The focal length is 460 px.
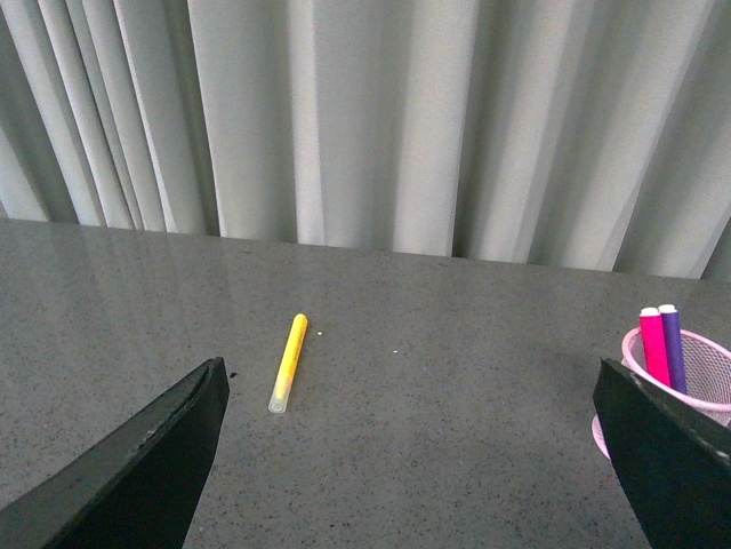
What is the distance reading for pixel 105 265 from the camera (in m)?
0.618

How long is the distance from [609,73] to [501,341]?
0.352 m

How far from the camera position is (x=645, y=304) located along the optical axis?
0.591 m

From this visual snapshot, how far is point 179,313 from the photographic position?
53.2 cm

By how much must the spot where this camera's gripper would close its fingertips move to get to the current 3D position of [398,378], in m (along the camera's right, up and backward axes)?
(0.024, -0.075, -0.352)

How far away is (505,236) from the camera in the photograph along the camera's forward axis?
64.7 cm

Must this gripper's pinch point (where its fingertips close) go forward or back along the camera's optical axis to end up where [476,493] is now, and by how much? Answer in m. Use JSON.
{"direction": "forward", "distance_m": 0.249}

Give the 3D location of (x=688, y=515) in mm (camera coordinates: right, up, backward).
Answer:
(53, -38, -74)

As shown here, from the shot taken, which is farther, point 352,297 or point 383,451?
point 352,297

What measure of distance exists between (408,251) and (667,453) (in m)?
0.610

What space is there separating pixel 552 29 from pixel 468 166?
18.8 cm

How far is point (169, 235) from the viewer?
0.703 metres

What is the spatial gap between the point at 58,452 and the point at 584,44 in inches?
26.43

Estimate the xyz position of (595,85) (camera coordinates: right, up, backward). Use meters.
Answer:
(0.289, 0.245, -0.566)

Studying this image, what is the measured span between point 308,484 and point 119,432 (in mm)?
308

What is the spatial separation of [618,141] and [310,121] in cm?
39.0

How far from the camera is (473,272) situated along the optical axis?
0.644m

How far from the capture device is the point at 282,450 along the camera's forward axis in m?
0.377

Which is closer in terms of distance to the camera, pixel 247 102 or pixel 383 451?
pixel 383 451

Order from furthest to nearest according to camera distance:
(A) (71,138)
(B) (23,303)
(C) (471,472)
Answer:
1. (A) (71,138)
2. (B) (23,303)
3. (C) (471,472)

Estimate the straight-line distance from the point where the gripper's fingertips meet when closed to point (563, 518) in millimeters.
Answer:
313

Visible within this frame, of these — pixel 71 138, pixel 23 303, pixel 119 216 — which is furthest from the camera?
pixel 119 216

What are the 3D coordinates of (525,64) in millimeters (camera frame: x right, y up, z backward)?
(188, 253, -530)

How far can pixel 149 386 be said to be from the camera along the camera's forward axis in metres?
0.432

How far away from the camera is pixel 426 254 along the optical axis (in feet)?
2.221

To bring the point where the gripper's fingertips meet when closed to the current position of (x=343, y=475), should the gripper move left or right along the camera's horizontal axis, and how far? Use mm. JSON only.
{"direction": "left", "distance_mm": 26}

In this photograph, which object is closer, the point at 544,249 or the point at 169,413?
the point at 169,413
